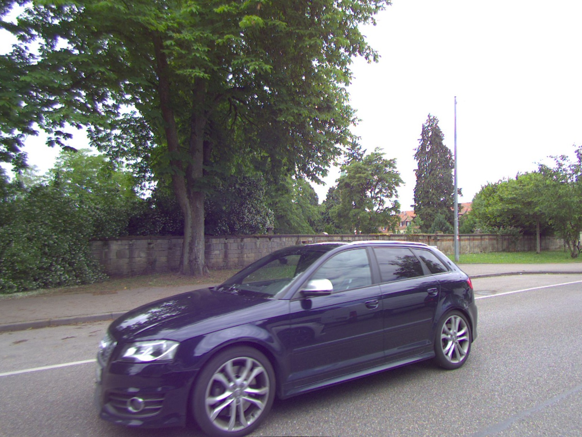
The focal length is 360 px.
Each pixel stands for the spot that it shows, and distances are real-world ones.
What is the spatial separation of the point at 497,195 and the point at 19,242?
3260 cm

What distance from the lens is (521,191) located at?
26166mm

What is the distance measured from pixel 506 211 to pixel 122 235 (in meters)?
25.3

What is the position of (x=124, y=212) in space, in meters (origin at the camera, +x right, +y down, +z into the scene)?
(-6.50, -0.22, 14.11)

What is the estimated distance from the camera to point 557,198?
2073cm

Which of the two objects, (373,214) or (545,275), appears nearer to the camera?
(545,275)

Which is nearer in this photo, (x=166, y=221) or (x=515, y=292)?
(x=515, y=292)

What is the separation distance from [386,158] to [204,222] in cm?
4479

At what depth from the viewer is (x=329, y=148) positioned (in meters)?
13.1

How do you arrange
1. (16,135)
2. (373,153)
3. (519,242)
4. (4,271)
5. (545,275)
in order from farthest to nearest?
(373,153) → (519,242) → (545,275) → (16,135) → (4,271)

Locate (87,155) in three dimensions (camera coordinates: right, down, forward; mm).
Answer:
(-29649, -8790, 52713)

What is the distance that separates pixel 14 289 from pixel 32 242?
1226mm

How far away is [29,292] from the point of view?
889cm

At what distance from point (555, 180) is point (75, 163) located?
55594 millimetres

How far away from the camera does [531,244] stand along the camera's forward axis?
30460 mm

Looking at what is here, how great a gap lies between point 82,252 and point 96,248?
1.89 ft

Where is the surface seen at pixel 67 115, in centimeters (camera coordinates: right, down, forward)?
(-458, -203, 743)

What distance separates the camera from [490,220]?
29.8 m

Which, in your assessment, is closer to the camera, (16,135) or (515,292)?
(515,292)

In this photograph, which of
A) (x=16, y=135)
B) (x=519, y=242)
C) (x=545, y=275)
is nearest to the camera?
(x=16, y=135)

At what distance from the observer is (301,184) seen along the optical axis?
39959 mm

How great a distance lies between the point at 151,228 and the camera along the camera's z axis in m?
14.1

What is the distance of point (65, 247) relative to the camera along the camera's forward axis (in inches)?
412
